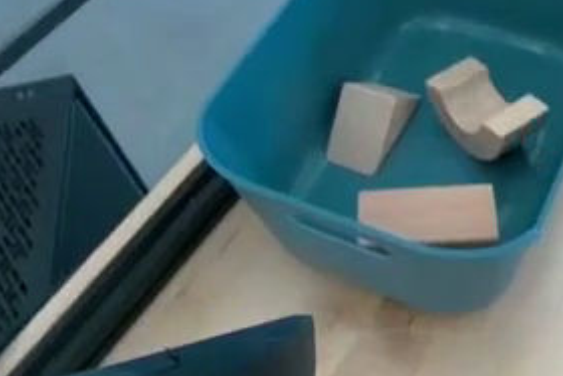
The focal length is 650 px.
The tan wooden block seen at [372, 111]: how wide, in centimetres?
3.3 centimeters.
